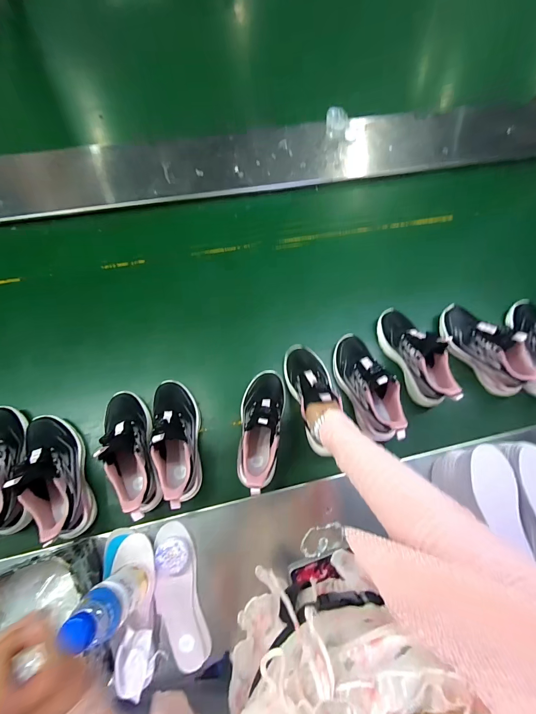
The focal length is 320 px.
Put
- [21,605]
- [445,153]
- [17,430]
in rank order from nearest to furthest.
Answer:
[21,605], [17,430], [445,153]

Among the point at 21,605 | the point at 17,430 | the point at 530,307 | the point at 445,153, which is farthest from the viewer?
the point at 445,153

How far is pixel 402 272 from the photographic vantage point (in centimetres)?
99.8

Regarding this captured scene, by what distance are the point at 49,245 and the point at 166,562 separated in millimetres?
826

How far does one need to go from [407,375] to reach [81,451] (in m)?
0.732

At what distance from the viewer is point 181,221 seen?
34.61 inches

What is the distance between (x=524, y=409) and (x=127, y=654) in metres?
0.975

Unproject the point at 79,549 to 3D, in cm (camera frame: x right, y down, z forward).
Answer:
(-31.5, 32.2, 54.0)

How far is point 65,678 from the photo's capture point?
28.9 centimetres

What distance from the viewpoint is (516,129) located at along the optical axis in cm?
104.4

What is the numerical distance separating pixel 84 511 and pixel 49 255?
652 millimetres

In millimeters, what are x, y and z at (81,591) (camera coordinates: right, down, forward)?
(-283, 357, 490)

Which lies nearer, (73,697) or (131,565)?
(73,697)

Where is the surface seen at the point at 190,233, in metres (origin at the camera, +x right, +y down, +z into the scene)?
(-0.211, -0.335, 0.874)

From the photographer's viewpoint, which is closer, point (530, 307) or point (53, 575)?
point (53, 575)

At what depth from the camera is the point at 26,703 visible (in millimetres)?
266

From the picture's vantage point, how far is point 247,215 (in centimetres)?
91.2

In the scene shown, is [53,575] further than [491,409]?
No

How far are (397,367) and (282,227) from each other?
508mm

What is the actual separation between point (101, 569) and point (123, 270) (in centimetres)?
66.6

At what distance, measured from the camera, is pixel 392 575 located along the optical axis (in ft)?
1.007

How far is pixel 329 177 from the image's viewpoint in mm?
966

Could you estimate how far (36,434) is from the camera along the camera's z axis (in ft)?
2.155
